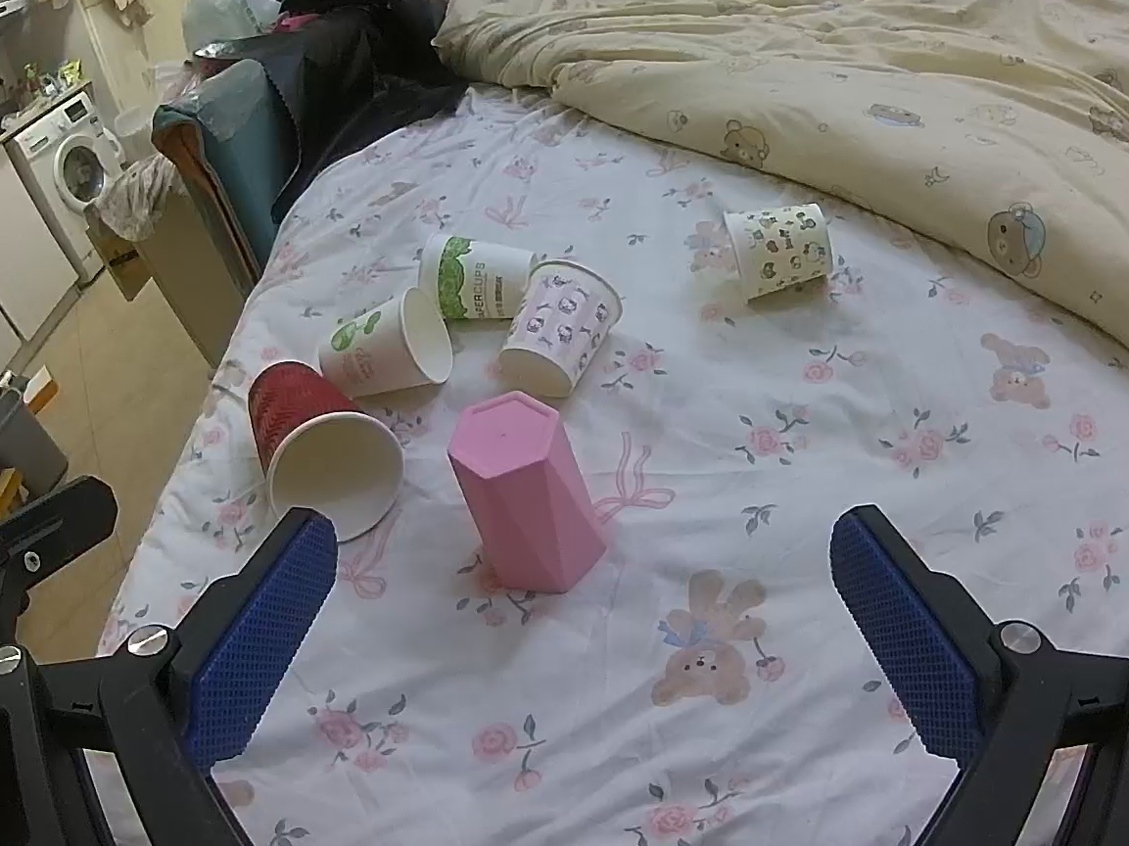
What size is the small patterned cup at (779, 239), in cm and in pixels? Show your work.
True size ~ 5.9 cm
Opposite edges: (771, 208), (792, 288)
Size in pixels = sqrt((792 - 771)**2 + (288 - 208)**2) = 83 px
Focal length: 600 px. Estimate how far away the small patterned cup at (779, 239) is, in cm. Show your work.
Distance = focal length * true size / size in pixels = 600 * 5.9 / 83 = 42.7 cm
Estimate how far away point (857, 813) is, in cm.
16.5
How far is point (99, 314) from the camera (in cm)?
178.1
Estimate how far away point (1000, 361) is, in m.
0.33
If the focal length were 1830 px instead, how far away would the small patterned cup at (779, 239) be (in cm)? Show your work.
Distance = focal length * true size / size in pixels = 1830 * 5.9 / 83 = 130.1 cm
